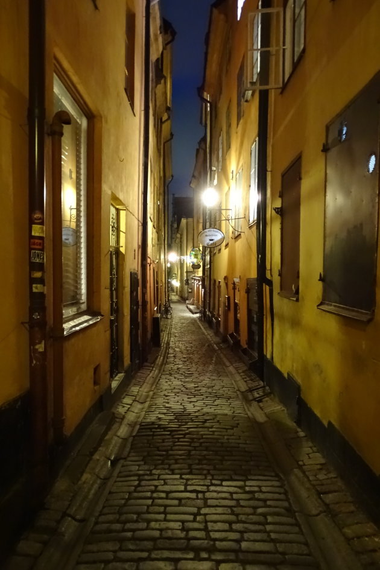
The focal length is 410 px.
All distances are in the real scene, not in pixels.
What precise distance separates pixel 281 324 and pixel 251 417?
1809 millimetres

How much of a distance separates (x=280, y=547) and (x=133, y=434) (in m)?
3.08

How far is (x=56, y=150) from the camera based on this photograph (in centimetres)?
405

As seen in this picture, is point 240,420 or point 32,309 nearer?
point 32,309

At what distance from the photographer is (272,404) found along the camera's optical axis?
7438 mm

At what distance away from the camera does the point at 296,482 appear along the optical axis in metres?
4.51

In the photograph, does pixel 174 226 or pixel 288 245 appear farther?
pixel 174 226

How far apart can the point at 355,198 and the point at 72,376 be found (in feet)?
12.4

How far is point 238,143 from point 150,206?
164 inches

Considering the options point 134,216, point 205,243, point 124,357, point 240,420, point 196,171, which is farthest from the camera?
point 196,171

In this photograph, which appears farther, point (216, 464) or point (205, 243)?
point (205, 243)

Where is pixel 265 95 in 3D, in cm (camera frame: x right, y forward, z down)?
(165, 888, -415)

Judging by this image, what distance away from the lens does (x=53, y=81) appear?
14.2 feet

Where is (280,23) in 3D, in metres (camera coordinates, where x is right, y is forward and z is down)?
(1.76, 7.93, -5.10)

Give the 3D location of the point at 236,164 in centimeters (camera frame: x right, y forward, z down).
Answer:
(153, 1350, -399)

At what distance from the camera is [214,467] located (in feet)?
16.0

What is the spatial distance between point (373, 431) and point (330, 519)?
0.91 metres

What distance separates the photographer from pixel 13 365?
3.42 meters

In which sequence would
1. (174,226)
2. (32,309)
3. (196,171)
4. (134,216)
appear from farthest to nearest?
(174,226)
(196,171)
(134,216)
(32,309)

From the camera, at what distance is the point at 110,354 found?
291 inches

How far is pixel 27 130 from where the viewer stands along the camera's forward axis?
3615 millimetres

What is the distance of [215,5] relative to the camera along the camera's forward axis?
50.5 feet

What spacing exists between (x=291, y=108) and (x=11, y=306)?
19.0ft
